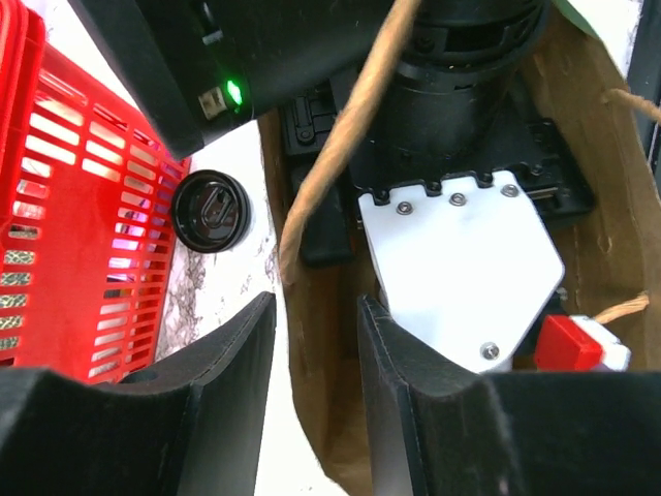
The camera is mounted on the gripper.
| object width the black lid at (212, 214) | 9 centimetres. |
